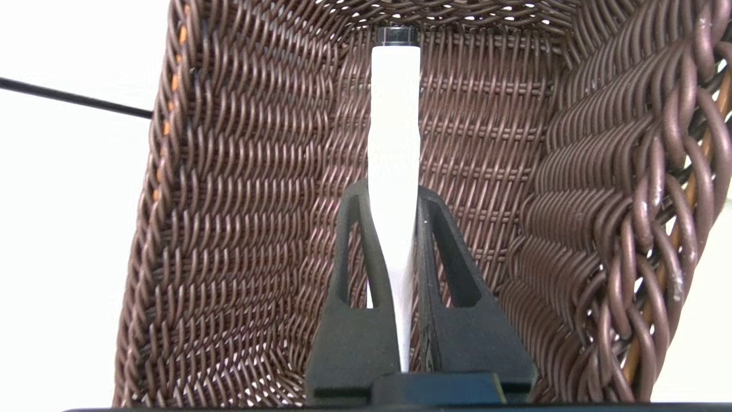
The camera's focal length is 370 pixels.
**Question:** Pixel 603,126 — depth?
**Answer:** 123 millimeters.

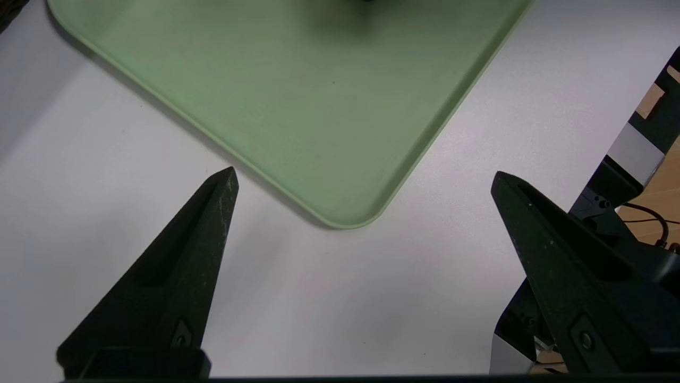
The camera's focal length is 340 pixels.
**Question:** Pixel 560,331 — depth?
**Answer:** 88 millimeters.

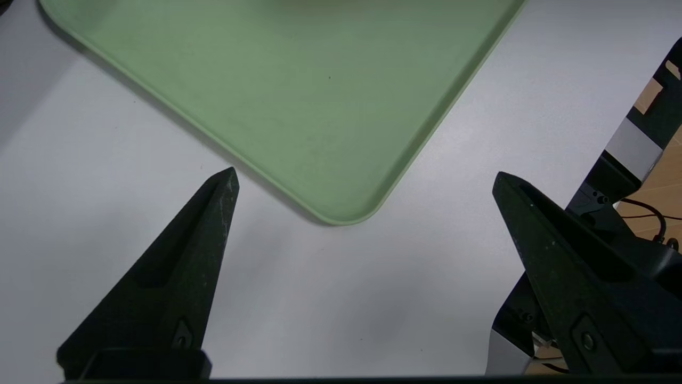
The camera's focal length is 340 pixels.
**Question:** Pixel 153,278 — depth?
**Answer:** 77 millimeters.

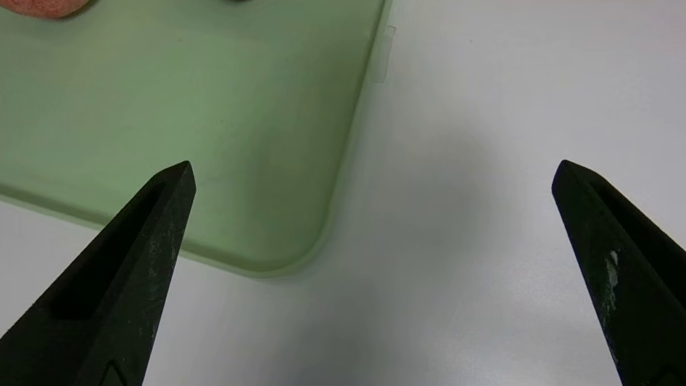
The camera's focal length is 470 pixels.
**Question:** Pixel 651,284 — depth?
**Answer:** 80 millimeters.

